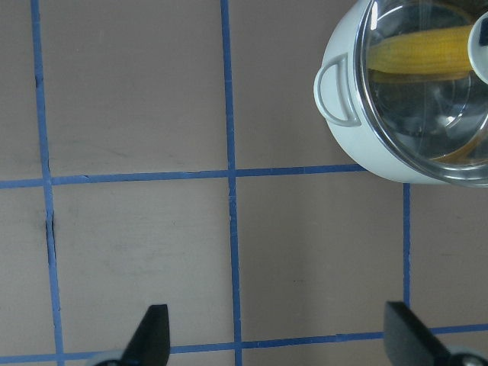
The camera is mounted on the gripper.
The fingertips would draw even with the yellow corn at pixel <436, 51> after a forward move of 23.9 cm.
The TCP must translate sideways to align with the yellow corn at pixel <436, 51>, by 19.4 cm to the right.
